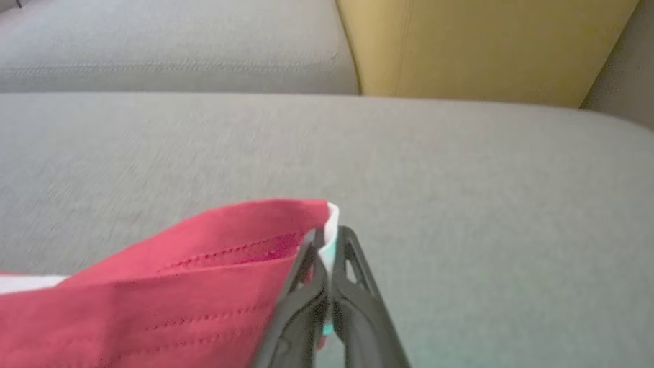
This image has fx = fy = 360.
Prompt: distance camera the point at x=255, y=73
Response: 502 mm.

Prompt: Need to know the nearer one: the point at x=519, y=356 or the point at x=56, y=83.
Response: The point at x=519, y=356.

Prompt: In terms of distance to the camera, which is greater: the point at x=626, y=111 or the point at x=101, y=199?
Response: The point at x=626, y=111.

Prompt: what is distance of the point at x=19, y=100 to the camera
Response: 316 mm.

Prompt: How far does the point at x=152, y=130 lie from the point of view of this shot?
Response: 273 mm.

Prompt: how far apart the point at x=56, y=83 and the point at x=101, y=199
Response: 388 mm.

